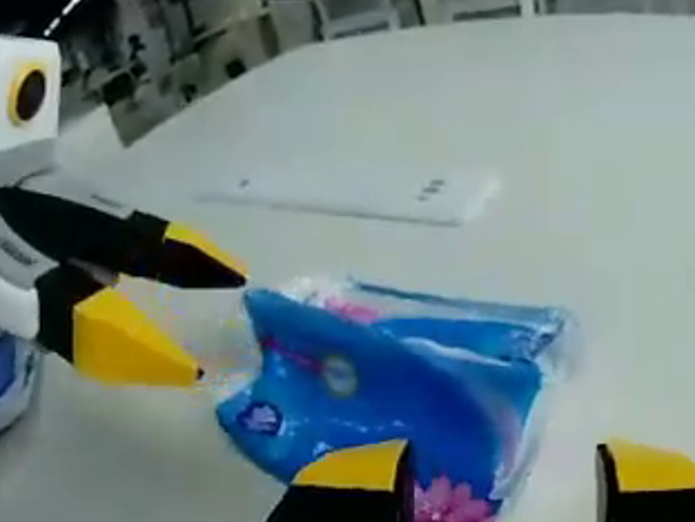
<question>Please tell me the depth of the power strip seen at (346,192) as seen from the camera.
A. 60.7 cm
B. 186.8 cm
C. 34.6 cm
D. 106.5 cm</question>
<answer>C</answer>
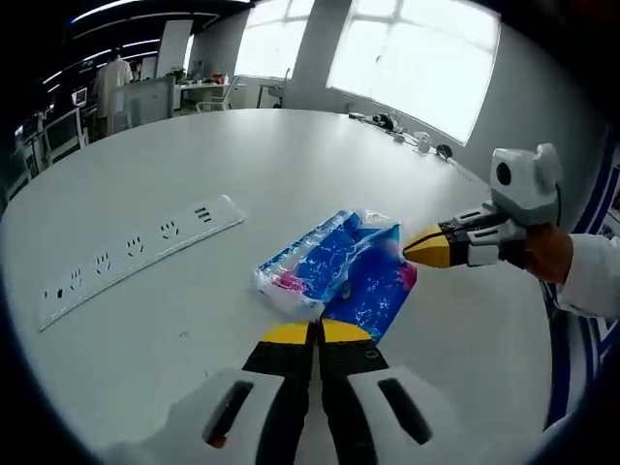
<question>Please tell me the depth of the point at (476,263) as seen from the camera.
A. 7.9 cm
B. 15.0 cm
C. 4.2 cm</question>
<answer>B</answer>
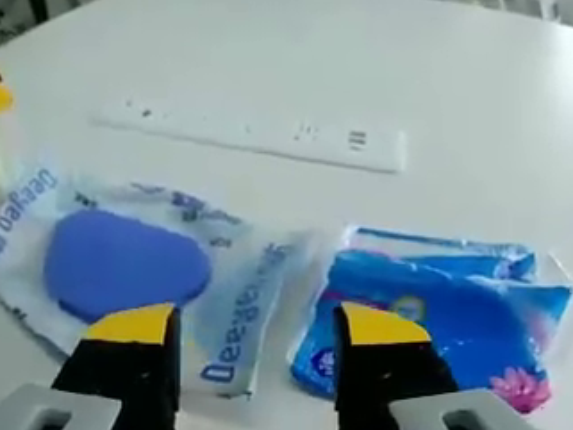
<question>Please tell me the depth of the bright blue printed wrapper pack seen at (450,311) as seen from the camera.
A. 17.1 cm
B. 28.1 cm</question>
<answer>A</answer>
